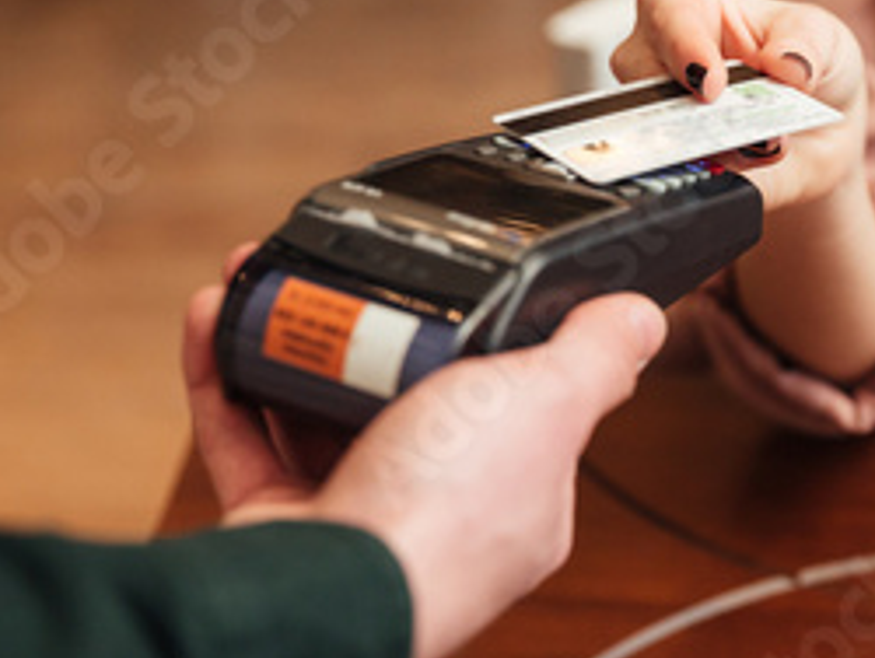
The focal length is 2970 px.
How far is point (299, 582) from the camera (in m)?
0.67
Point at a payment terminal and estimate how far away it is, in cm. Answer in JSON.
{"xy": [460, 267], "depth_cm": 73.9}
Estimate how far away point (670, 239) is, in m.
0.78
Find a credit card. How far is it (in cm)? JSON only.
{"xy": [663, 124], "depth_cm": 82.0}
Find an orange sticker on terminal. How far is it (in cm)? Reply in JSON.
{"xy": [313, 327], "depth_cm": 73.7}
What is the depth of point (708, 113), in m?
0.83
